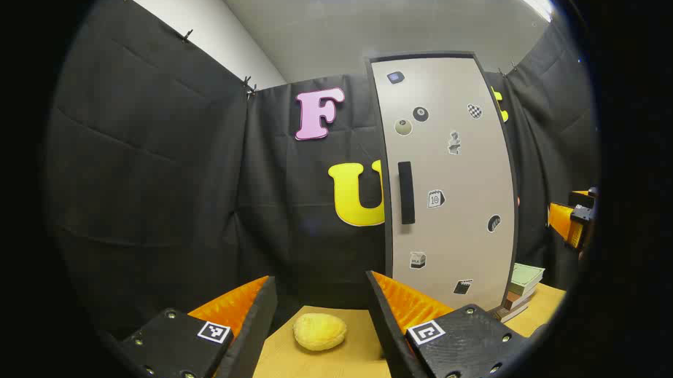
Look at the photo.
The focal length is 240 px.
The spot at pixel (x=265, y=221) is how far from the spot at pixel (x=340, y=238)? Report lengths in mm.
About 402 millimetres.
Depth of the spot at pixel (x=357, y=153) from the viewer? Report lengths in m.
About 1.090 metres.
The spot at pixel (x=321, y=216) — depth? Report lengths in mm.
About 1068 millimetres.
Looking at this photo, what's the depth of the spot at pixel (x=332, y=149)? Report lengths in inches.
About 44.5 inches.
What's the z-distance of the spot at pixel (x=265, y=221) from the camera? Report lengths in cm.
About 114.1 centimetres.
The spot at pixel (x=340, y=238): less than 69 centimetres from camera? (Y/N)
N.
